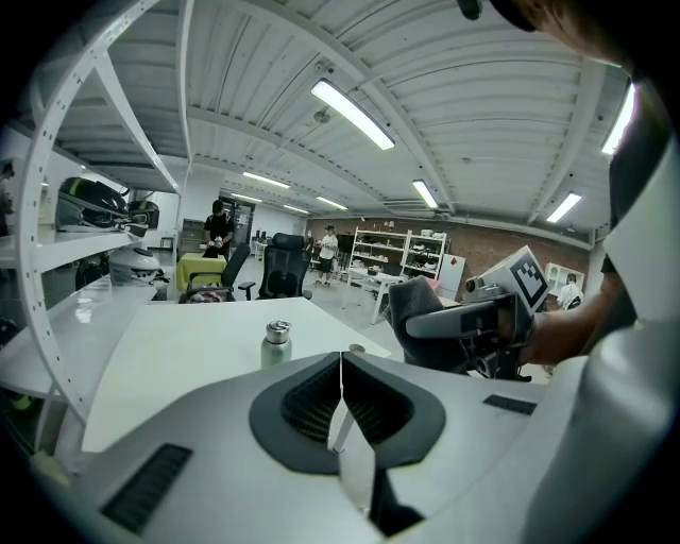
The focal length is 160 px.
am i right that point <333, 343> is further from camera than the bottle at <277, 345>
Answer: Yes.
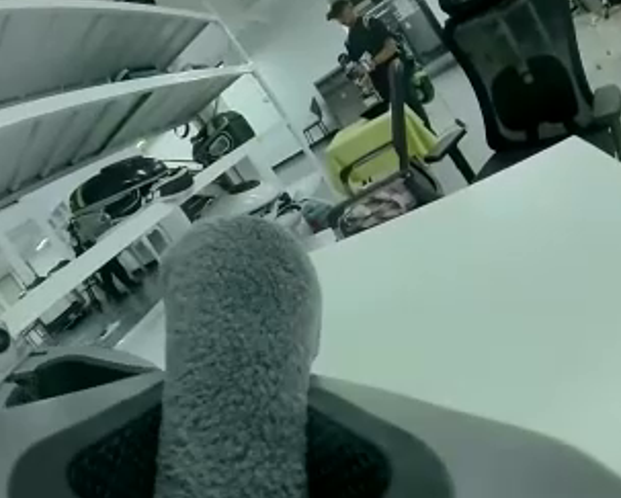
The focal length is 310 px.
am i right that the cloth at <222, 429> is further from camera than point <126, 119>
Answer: No.
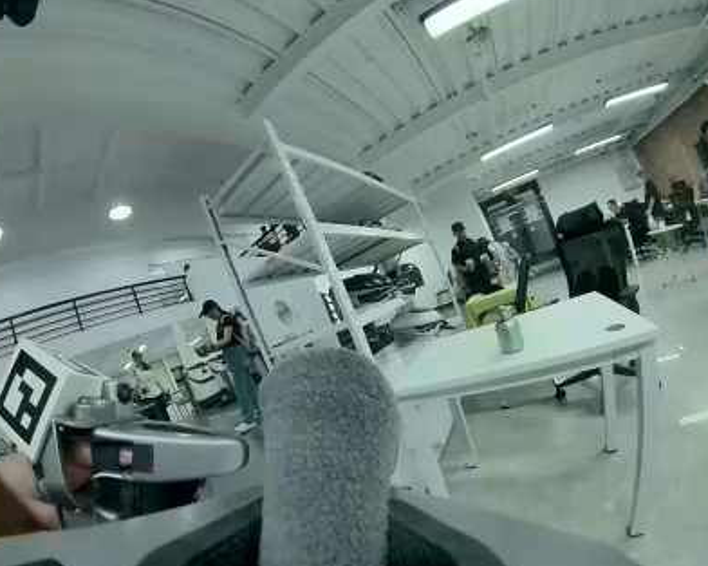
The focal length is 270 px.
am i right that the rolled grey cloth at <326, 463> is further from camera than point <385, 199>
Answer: No.
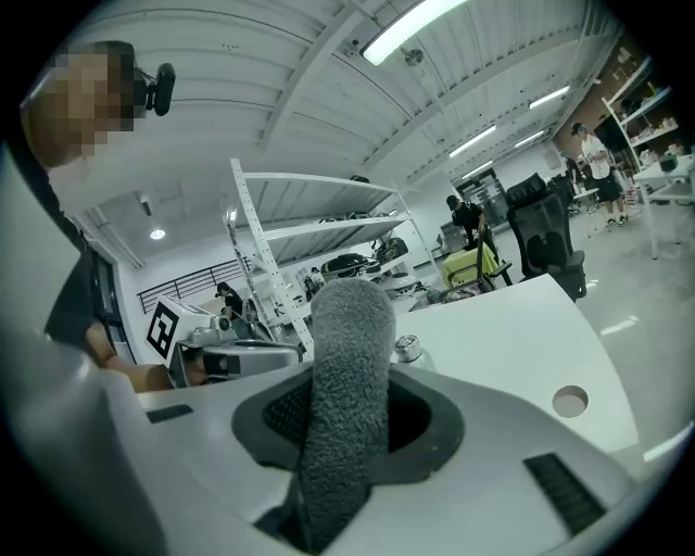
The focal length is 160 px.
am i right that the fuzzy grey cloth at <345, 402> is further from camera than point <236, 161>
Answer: No.
